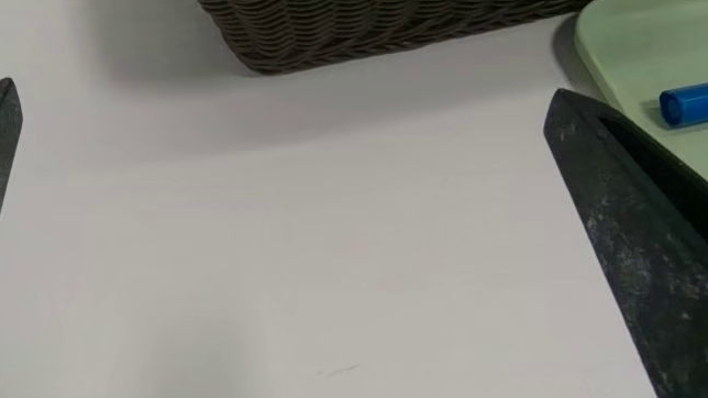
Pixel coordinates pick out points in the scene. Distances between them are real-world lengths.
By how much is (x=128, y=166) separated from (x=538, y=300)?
19.6cm

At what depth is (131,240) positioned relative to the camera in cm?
31.8

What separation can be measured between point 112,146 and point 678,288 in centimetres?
30.4

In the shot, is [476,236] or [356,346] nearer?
[356,346]

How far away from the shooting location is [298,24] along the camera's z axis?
1.097 ft

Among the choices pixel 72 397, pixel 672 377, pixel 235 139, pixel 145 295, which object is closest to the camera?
pixel 672 377

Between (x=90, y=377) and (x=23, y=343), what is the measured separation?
3.6 centimetres

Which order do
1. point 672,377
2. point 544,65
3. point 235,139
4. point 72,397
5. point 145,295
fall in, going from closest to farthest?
point 672,377, point 72,397, point 145,295, point 235,139, point 544,65

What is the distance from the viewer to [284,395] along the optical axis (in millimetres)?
279

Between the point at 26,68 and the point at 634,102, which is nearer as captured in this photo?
the point at 634,102

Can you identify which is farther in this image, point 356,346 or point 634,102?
point 634,102

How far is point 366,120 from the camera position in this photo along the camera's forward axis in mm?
359

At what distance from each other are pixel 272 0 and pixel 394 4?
0.064 m

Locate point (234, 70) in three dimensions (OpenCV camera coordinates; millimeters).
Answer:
(-66, -70, 381)

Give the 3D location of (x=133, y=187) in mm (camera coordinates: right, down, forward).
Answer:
(-108, -5, 336)

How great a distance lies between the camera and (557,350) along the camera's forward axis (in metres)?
0.291

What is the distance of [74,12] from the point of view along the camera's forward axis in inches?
16.29

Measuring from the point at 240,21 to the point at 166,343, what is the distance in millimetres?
153

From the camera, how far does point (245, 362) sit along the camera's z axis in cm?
28.6

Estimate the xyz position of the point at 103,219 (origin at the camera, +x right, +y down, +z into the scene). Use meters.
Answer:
(-0.118, 0.010, 0.324)

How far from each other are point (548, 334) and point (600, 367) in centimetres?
2.1

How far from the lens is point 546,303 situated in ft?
0.991

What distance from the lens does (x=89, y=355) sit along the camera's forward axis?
285 millimetres
